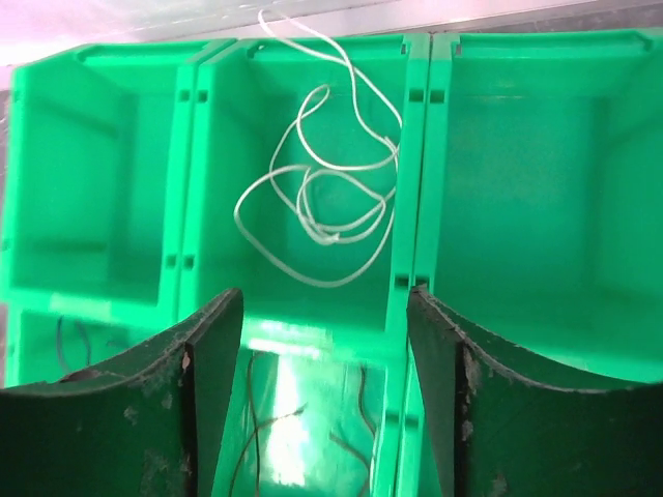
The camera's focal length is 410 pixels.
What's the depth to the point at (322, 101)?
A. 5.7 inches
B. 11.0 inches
B.
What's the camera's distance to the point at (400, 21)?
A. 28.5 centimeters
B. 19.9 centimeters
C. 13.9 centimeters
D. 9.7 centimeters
A.
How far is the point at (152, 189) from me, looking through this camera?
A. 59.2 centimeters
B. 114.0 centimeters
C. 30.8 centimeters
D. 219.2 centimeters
C.
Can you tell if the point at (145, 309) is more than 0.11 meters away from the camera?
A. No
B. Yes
B.
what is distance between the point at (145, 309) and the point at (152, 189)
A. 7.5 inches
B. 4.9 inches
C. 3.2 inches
B.
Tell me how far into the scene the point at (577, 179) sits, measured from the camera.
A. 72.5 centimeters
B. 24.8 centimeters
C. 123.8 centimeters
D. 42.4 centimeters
B.
